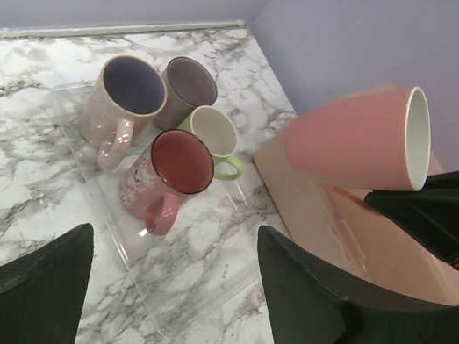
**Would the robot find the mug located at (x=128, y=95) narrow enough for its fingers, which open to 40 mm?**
No.

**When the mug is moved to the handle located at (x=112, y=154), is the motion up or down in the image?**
Down.

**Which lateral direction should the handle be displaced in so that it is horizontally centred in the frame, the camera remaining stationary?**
Right.

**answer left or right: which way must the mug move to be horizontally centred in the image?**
Right.

